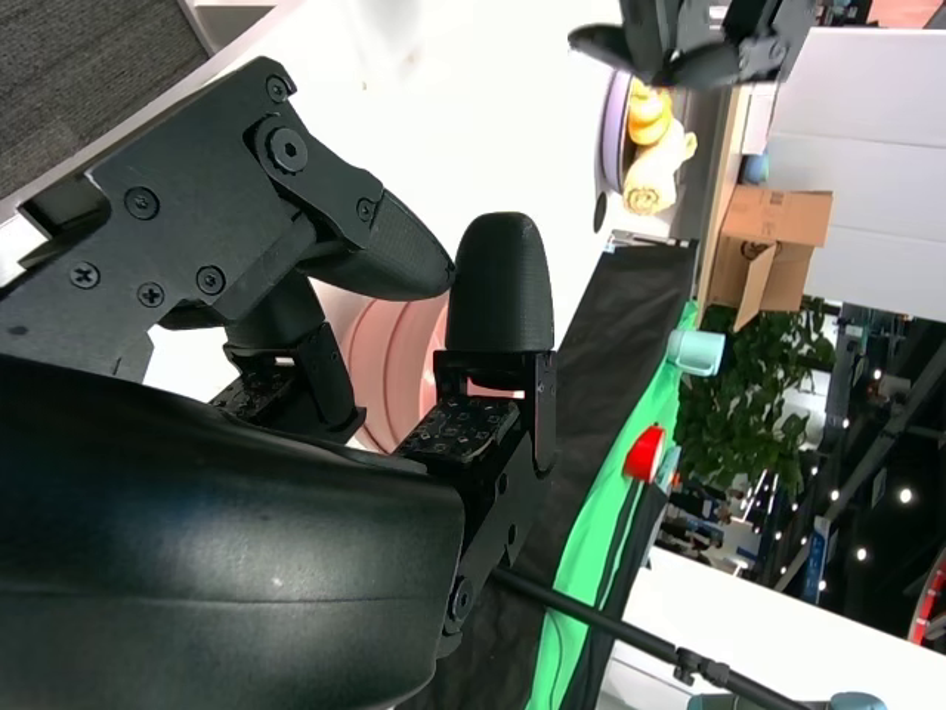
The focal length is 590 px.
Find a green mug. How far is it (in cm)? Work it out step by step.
Location: (695, 351)
Edges: (669, 346), (722, 357)
Span in pixels = √((722 − 669)² + (357 − 346)²) = 54 px
True span ≈ 9.5 cm
Distance = focal length × true span ÷ span in pixels = 590 × 9.5 ÷ 54 = 103.8 cm
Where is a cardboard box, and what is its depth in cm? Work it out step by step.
Location: (773, 230)
Edges: (751, 319), (783, 191)
Span in pixels = √((783 − 751)² + (319 − 191)²) = 132 px
True span ≈ 44.8 cm
Distance = focal length × true span ÷ span in pixels = 590 × 44.8 ÷ 132 = 200.2 cm
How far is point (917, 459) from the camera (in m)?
5.103
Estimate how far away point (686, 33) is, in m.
0.268
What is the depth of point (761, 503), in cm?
526.7
